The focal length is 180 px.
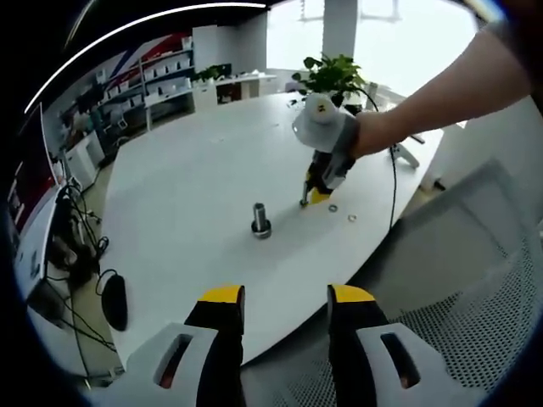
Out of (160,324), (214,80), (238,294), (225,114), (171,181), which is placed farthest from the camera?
(214,80)

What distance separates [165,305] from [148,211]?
0.834 feet

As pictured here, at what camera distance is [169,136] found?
69.3 cm

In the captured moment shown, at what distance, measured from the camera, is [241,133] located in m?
0.647

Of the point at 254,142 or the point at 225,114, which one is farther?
the point at 225,114

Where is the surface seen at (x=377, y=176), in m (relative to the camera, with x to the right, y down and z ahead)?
(0.272, -0.089, 0.464)

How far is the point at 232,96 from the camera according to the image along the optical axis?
3.309 metres

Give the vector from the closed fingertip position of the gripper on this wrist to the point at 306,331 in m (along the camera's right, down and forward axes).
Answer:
(0.037, 0.127, 0.088)

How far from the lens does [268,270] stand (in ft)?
0.915

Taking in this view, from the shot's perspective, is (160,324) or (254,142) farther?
(254,142)

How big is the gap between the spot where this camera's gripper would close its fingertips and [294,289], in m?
0.154

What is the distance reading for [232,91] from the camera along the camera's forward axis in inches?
127.42

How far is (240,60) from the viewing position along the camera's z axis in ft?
12.664

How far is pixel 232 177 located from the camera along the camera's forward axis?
1.466 ft

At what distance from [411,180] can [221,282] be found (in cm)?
59.1

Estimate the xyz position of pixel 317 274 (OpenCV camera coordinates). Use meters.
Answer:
(0.057, 0.108, 0.274)

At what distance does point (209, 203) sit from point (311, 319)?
12.31 inches

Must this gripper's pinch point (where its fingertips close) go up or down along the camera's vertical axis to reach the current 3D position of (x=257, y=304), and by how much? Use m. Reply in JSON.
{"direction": "down", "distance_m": 0.094}

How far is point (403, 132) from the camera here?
0.641 ft

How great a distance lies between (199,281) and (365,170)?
0.498 metres

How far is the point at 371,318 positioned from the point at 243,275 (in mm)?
237

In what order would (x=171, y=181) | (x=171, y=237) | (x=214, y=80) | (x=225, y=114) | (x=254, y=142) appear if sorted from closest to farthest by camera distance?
(x=171, y=237)
(x=171, y=181)
(x=254, y=142)
(x=225, y=114)
(x=214, y=80)

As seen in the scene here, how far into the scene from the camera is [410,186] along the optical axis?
439 millimetres

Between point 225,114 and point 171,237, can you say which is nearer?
point 171,237

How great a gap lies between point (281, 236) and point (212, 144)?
1.497 ft

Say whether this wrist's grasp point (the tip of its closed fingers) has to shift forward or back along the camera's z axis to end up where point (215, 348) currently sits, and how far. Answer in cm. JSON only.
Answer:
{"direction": "back", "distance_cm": 7.5}

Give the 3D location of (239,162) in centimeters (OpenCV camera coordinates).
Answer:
(-12.4, -13.0, 49.8)
